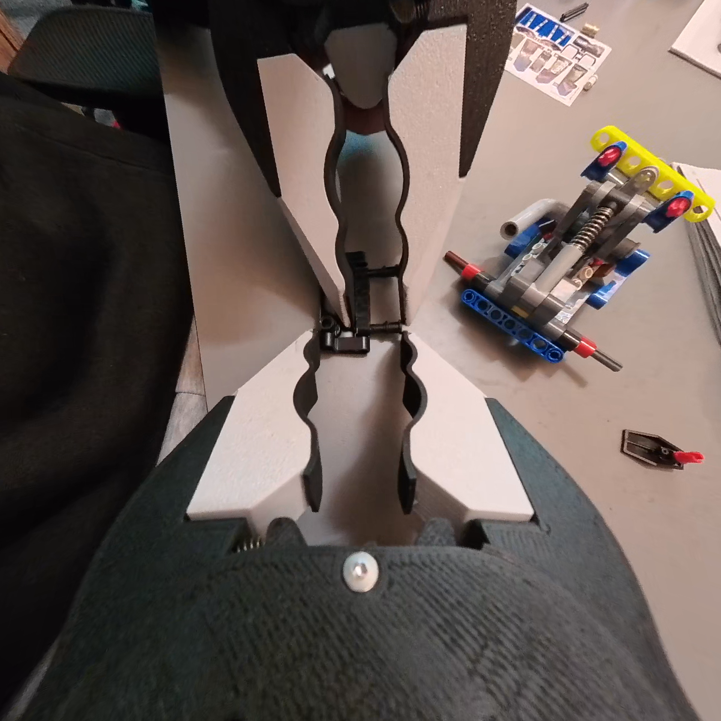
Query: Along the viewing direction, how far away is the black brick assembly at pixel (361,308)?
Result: 15.6 cm.
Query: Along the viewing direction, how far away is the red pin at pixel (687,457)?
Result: 14.1 cm.
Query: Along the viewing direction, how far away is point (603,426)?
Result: 15.3 cm.
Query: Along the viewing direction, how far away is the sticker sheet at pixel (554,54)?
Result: 23.2 cm.
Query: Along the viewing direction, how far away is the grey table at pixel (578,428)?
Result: 15.2 cm.
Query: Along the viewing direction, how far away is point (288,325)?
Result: 15.6 cm.
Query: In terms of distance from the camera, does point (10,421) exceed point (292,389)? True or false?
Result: True.
